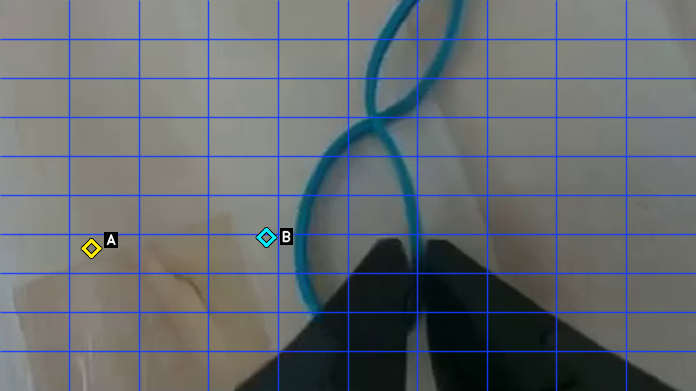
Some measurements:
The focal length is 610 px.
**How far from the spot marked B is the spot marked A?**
About 2.6cm

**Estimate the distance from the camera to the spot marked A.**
About 9.0cm

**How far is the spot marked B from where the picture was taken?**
About 8.9cm

